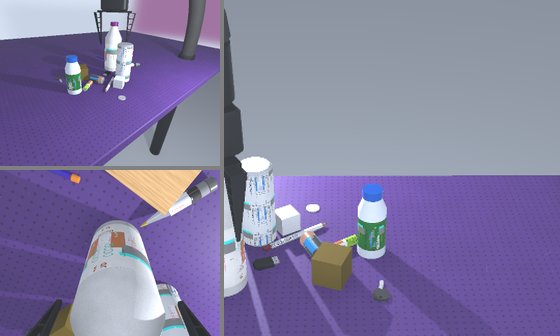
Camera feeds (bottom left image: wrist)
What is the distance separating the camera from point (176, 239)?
0.235 meters

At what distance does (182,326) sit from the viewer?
0.195 m

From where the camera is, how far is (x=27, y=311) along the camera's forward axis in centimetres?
30.3

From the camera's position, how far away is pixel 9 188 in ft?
0.701

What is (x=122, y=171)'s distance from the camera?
126 millimetres

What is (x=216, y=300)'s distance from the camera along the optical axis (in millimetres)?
281

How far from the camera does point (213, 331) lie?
314 mm

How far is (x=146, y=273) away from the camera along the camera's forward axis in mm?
132

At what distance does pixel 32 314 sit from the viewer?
306 mm
